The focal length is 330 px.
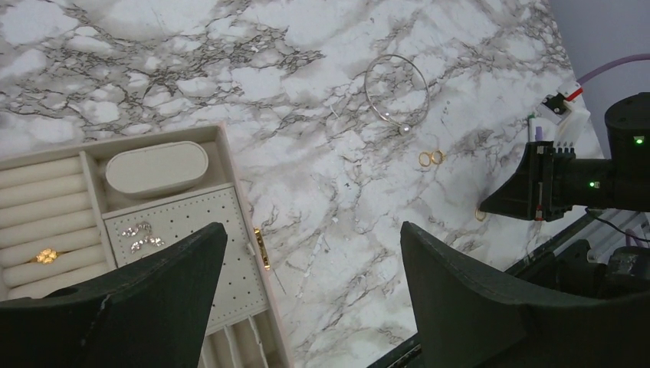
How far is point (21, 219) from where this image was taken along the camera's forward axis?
0.742 feet

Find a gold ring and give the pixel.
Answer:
(47, 256)

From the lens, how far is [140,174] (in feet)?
0.801

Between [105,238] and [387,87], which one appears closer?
[105,238]

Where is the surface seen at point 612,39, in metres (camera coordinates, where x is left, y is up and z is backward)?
(-0.542, 0.283, -0.626)

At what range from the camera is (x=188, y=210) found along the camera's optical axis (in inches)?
10.36

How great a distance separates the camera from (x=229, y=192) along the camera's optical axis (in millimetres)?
276

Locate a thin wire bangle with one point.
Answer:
(395, 88)

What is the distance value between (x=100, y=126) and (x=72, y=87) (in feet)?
0.143

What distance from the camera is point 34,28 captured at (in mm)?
302

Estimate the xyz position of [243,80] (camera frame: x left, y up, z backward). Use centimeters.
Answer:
(9.7, 12.3, -37.7)

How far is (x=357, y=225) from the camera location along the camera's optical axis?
1.350 ft

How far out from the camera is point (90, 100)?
1.021ft

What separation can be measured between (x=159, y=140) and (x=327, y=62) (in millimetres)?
247

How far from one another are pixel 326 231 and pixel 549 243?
41.5 cm

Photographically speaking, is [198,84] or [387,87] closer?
[198,84]

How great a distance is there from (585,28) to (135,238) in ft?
2.787

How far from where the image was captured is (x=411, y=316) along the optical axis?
0.426m

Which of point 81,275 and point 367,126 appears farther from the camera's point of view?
point 367,126
